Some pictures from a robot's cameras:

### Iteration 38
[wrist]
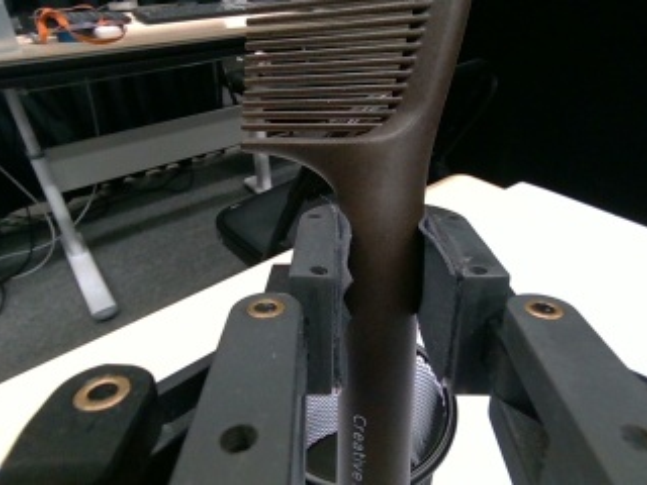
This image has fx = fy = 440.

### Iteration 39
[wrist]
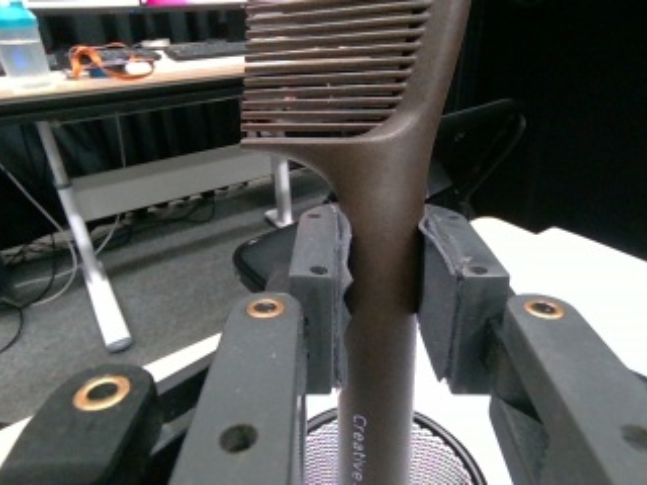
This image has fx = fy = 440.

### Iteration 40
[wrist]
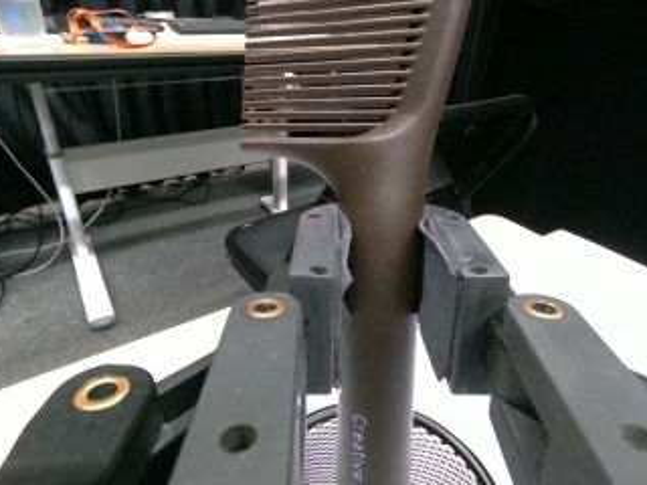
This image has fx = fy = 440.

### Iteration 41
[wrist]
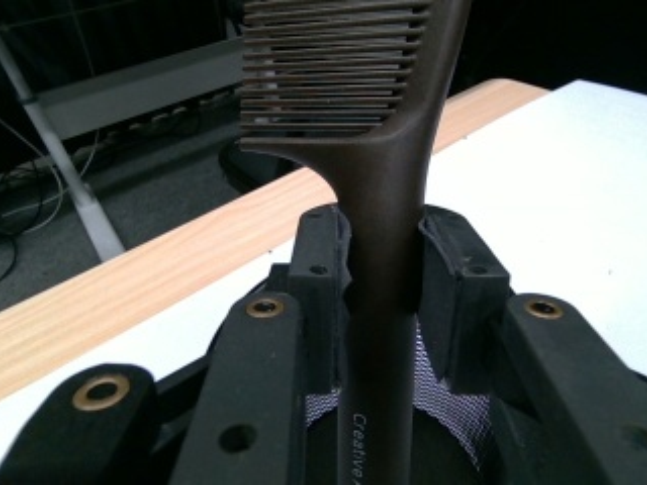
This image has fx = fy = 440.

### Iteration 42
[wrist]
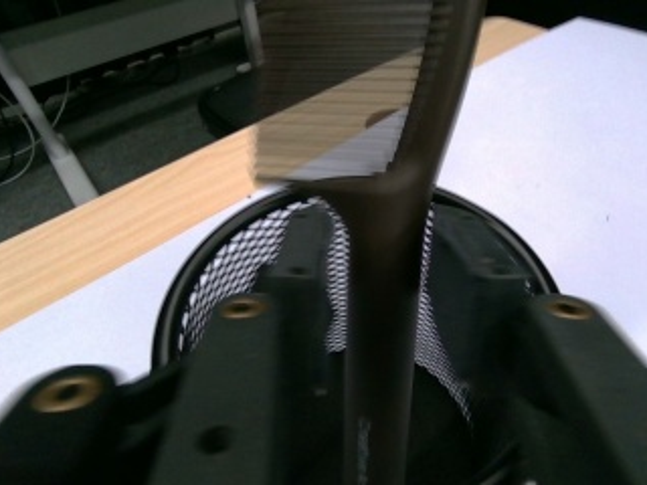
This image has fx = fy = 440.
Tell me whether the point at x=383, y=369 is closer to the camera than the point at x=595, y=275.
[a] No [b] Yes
b
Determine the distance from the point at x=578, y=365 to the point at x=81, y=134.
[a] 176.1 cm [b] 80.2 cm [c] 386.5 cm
a
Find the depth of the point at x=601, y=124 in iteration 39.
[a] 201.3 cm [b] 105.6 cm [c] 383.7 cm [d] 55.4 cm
b
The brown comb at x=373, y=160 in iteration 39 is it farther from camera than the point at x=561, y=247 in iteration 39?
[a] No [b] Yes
a
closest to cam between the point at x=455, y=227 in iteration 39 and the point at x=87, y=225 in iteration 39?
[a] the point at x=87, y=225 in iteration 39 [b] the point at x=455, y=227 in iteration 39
b
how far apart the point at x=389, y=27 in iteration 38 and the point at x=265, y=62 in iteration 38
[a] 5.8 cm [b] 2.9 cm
b
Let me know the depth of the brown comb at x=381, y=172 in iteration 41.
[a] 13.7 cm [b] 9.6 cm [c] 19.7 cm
b
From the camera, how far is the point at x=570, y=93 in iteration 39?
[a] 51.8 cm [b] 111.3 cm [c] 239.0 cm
b
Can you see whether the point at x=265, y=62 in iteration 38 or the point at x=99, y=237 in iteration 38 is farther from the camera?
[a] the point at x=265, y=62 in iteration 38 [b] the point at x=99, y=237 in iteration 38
b
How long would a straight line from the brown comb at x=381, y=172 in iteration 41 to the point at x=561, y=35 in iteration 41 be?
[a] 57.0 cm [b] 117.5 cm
b
